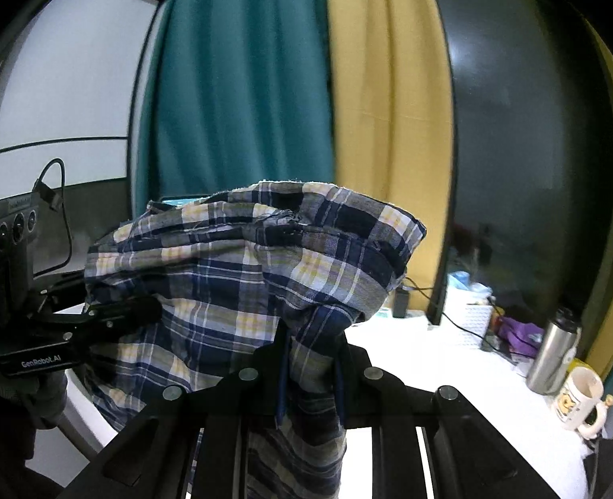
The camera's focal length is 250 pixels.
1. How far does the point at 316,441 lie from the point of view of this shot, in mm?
It's roughly 84 mm from the lens.
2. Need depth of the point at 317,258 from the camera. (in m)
Close to 0.108 m.
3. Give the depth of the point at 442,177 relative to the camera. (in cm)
Approximately 44.2 cm.
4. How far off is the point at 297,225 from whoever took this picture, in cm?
Close to 11.5 cm.
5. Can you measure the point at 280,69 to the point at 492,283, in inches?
About 29.9 in.
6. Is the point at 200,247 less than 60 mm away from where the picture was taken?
no
